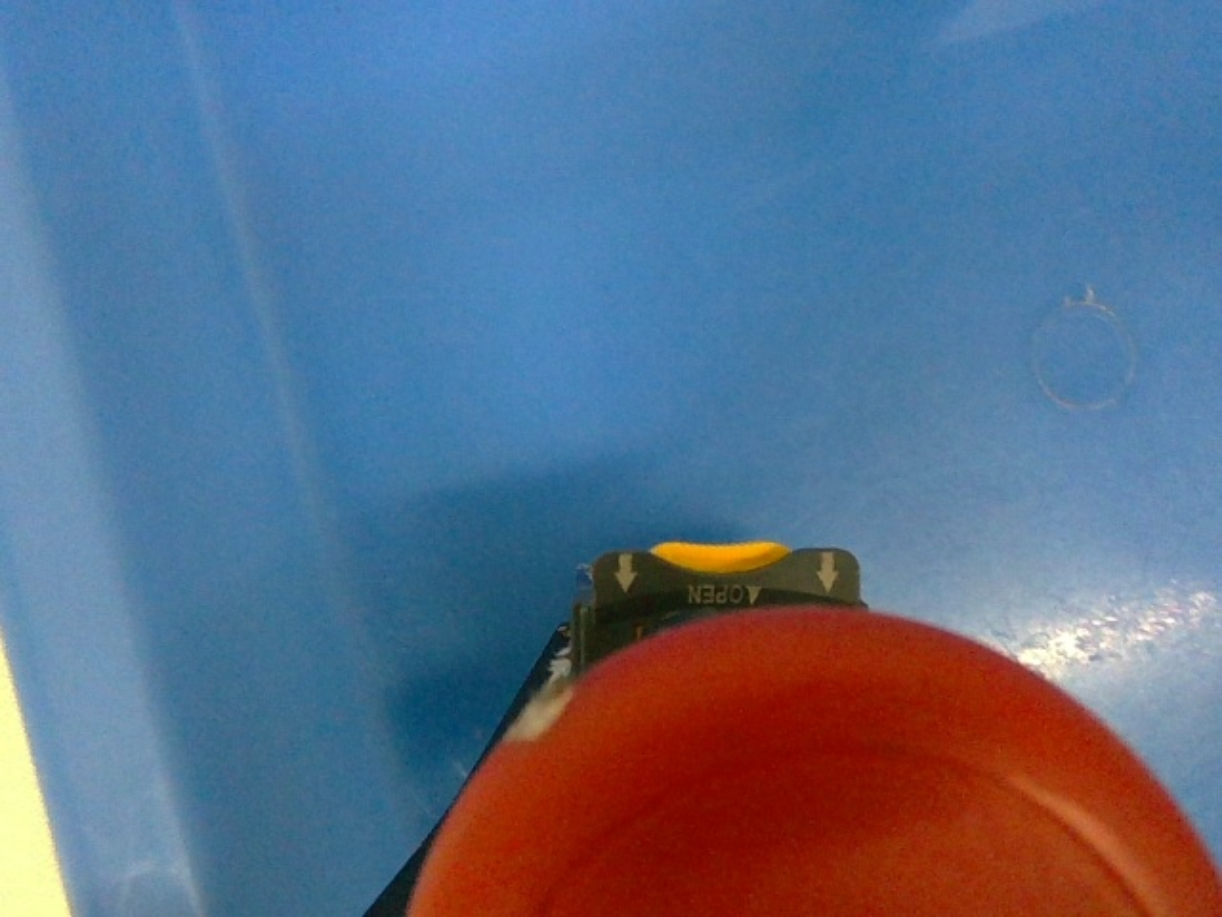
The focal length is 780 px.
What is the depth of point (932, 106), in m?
0.131
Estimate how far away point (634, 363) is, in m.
0.126
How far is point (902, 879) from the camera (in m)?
0.065
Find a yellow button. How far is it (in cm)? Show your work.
Pixel: (707, 558)
Opposite edges: (661, 558), (783, 556)
Span in the image = √((783 - 661)² + (558 - 556)²) = 122 px
Physical span ≈ 1.4 cm
Depth = focal length · physical span / span in the image = 780 · 1.4 / 122 = 9.0 cm
